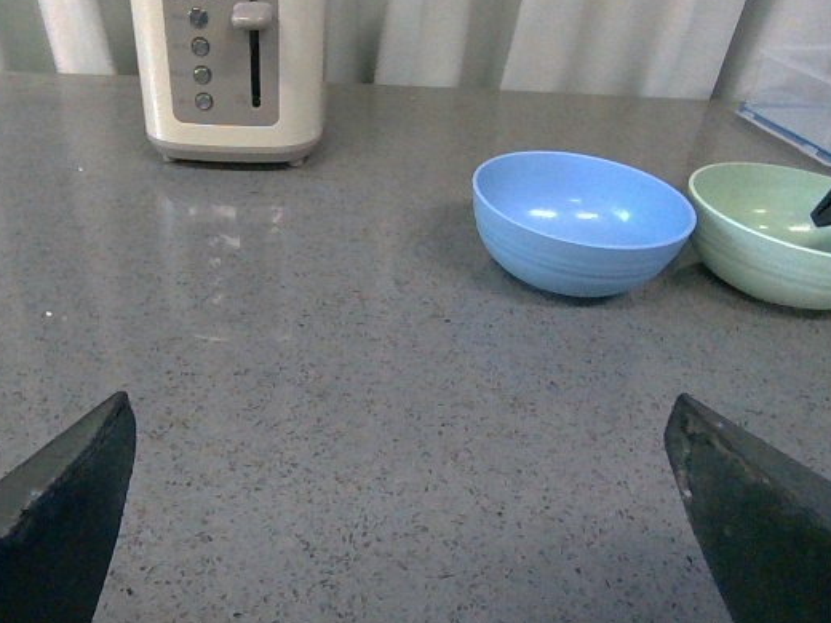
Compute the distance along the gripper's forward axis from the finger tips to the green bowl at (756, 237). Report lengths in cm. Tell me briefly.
24.6 cm more.
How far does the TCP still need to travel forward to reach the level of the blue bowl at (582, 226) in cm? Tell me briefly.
Approximately 32.4 cm.
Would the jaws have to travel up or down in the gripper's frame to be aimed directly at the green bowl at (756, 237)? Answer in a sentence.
You'd move down.
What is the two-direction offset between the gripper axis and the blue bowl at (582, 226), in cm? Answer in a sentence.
Move the gripper 16.3 cm to the right and 11.7 cm down.
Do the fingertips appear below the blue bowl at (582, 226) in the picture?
Yes.
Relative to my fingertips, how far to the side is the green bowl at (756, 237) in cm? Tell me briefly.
Maybe 23.1 cm to the right.
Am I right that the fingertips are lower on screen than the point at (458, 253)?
Yes.
